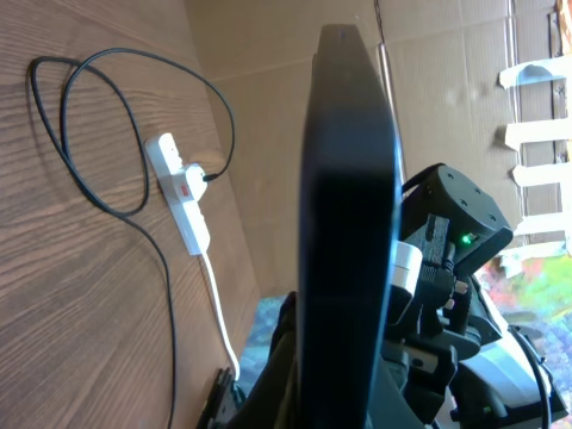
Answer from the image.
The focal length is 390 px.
Checking: how far is the point at 427,149 from my camera right now in cm? Return JSON. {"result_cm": 97.2}
Say whether the point at 50,143 is located less than 98cm from the camera that shot this. Return JSON. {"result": true}
Which lies at a shorter distance from the camera: the point at 236,284 or the point at 73,92? Return JSON. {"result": "point at 73,92"}
What is the depth value of the point at 267,154 in cm? Return JSON. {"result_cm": 101.2}
how far between the point at 50,143 and the point at 236,284
Give it in cm. Return JSON. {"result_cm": 57.5}
Which is nearer in depth, the point at 199,145 or the point at 91,384? Return JSON. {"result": "point at 91,384"}
how far away is the point at 73,92 from the point at 267,154
Give it in cm. Return JSON. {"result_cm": 59.7}
